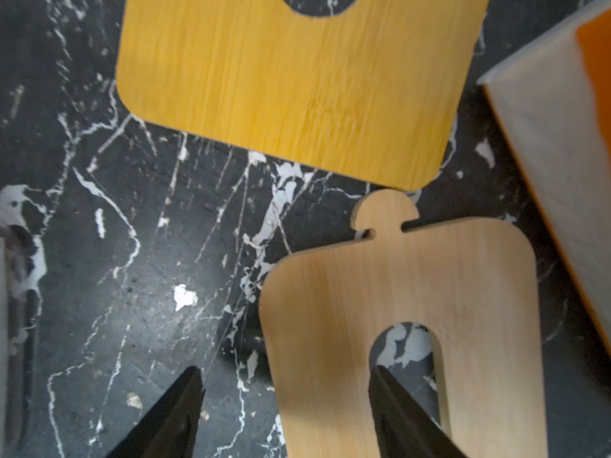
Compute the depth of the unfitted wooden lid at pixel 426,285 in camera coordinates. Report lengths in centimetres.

10.4

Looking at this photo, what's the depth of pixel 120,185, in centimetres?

9.9

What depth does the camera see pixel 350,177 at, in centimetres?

10.7

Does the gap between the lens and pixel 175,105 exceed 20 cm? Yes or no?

No.

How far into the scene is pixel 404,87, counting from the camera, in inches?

4.1

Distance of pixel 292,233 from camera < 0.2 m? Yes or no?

Yes.

